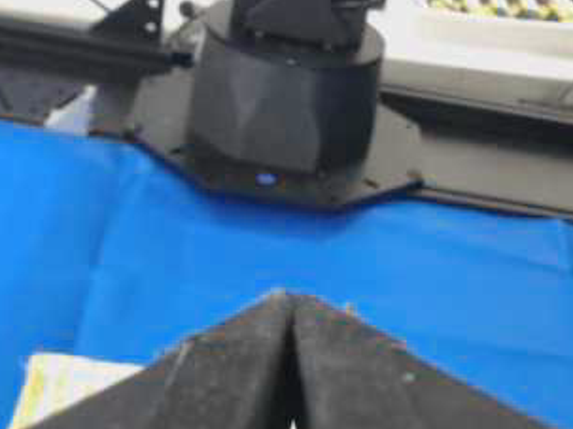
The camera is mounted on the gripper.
- I'd like the distance from the camera to the point at (x=53, y=267). Answer in centimeters. Round it. Spell it out.
- Fifty-six centimetres
- the point at (x=407, y=97) vs the point at (x=70, y=244), which is further away
- The point at (x=407, y=97)
- depth of the point at (x=324, y=137)
Answer in centimeters. Round it. Spell it out.
- Sixty-three centimetres
- Which is closer: the point at (x=341, y=8), the point at (x=451, y=146)?
- The point at (x=341, y=8)
- What distance separates the point at (x=403, y=210) from the camera in centimeters? Round it. Spell it out.
- Sixty-six centimetres
